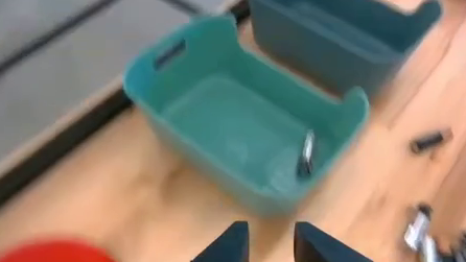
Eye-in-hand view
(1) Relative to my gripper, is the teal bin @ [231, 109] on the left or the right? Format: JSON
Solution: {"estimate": "left"}
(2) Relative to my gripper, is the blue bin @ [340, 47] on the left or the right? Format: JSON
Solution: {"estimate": "right"}
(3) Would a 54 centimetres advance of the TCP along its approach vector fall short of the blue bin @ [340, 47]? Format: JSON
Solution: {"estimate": false}
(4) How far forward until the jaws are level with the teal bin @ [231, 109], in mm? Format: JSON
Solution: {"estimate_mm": 298}
